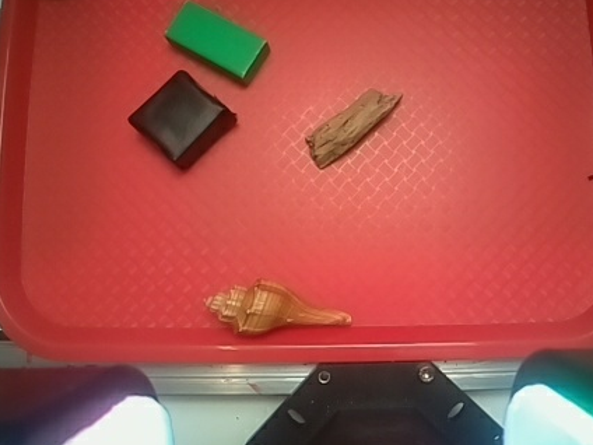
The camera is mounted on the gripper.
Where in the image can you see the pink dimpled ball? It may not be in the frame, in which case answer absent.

absent

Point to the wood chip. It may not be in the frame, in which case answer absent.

(353, 129)

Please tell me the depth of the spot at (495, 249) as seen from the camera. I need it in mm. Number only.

293

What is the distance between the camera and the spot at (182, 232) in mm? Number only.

309

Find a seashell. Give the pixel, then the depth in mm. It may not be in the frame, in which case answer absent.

(273, 307), 276 millimetres

